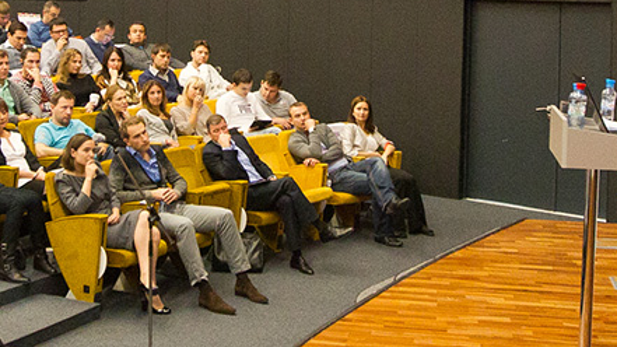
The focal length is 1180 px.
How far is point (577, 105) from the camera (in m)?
3.512
